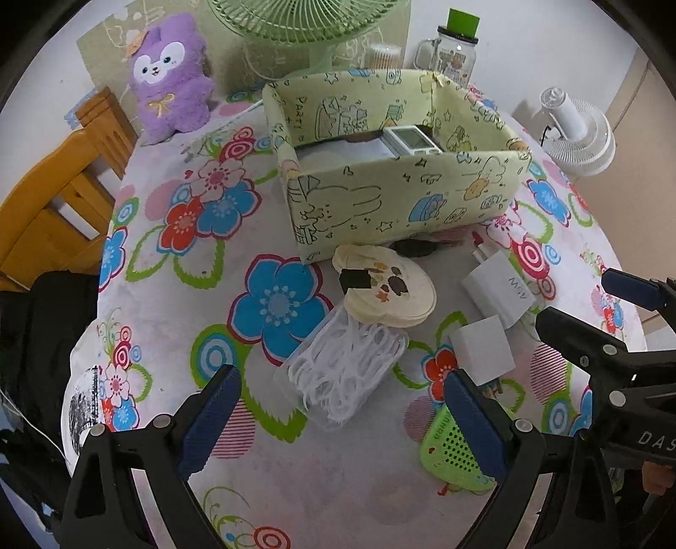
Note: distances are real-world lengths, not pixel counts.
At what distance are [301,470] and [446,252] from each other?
0.215 meters

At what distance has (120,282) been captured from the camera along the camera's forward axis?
205 millimetres

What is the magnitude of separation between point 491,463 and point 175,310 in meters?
0.240

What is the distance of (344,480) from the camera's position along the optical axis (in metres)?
0.152

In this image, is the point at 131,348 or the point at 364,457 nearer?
the point at 364,457

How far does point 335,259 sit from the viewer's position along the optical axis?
0.181m

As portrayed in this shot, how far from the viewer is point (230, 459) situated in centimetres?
15.5

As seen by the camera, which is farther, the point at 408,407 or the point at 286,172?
the point at 408,407

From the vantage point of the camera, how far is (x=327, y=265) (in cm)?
21.1

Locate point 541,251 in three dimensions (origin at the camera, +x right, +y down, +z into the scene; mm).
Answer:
(224, -49, 223)

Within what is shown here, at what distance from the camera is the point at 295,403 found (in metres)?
0.173

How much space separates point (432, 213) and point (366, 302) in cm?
9.0

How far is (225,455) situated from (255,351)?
0.289 feet

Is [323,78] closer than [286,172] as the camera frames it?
No

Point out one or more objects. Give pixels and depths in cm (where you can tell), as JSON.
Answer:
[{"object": "cream bear-shaped case", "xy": [389, 291], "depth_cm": 17.1}, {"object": "wooden chair", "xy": [55, 202]}, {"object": "yellow-green fabric box", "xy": [402, 202], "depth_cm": 16.1}]

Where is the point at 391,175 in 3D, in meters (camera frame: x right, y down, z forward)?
(0.029, -0.068, 0.134)

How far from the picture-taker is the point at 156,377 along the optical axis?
0.174 meters

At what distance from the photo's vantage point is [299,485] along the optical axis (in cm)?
15.0
